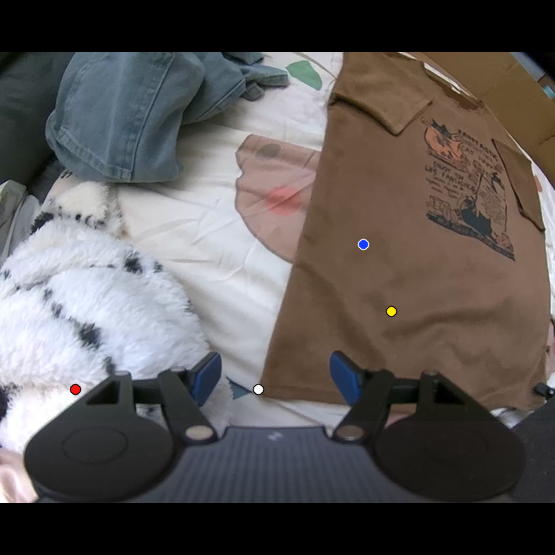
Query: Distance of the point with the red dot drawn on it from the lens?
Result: 10.8 cm
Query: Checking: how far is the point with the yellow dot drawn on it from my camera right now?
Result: 27.1 cm
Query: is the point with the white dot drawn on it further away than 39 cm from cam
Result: no
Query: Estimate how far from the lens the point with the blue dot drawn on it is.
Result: 27.3 cm
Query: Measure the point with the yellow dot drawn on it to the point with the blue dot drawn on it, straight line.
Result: 8.2 cm
